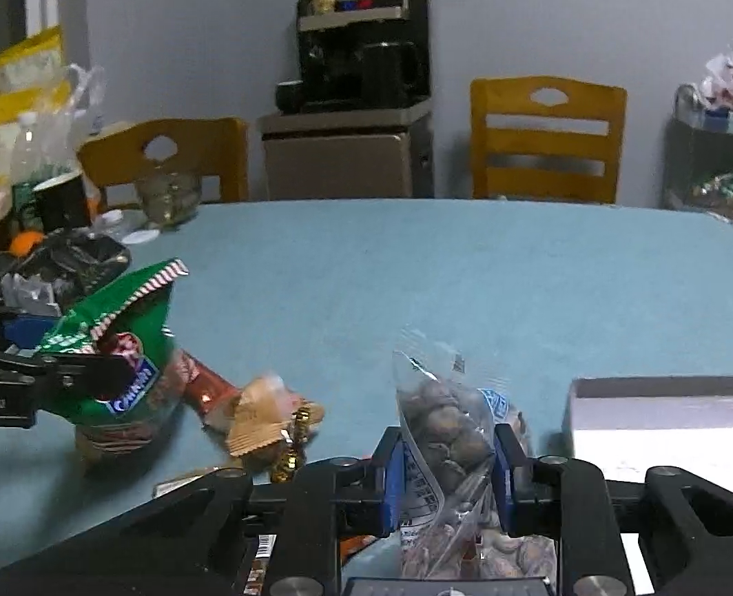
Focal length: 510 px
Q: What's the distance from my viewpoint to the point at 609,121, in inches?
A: 47.9 in
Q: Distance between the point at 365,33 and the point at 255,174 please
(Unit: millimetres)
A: 640 mm
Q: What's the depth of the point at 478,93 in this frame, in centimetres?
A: 132.7 cm
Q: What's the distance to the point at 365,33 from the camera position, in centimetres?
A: 138.9 cm
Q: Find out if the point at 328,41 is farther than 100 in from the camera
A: no
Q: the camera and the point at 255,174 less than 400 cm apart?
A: yes
